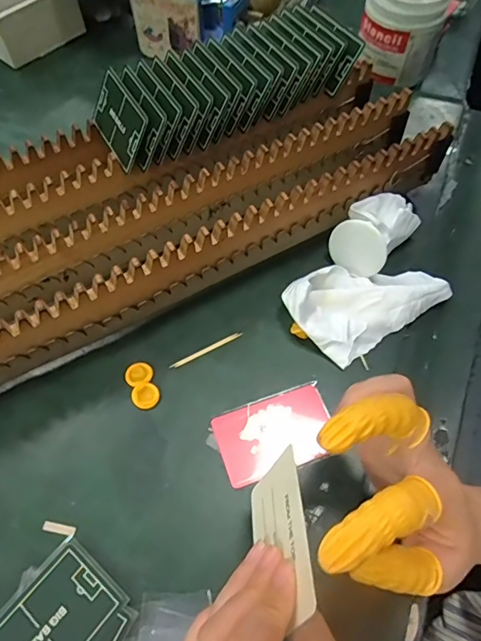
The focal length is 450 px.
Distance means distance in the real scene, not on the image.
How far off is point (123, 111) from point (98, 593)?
35.6cm

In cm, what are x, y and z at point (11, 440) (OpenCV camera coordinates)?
(-17.0, 8.9, 33.7)

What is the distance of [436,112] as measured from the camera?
51.8 centimetres

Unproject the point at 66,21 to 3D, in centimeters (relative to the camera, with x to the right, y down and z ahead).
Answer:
(-21.9, -37.6, 56.8)

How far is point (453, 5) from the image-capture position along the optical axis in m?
0.641

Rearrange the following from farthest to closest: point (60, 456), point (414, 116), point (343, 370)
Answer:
point (414, 116), point (343, 370), point (60, 456)

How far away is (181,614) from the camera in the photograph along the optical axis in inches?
11.12

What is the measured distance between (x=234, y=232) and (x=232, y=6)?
30.9cm

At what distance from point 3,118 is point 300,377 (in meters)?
0.454

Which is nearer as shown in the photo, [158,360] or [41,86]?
[158,360]

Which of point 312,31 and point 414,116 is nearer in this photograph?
point 312,31

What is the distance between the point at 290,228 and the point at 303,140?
0.081 meters

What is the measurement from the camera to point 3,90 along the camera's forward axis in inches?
21.69

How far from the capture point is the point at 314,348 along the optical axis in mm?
373

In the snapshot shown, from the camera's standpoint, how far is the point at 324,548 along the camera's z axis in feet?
0.624

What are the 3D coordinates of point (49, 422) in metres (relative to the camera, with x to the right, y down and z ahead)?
(-0.145, 0.078, 0.345)

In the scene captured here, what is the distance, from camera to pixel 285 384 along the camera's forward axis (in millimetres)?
362

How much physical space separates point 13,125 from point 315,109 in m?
0.338

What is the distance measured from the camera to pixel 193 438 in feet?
1.114

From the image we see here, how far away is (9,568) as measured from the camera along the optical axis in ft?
0.970

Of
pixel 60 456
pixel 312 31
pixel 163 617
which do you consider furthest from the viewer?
pixel 312 31

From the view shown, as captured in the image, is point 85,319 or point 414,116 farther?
point 414,116

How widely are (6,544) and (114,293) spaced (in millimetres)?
183
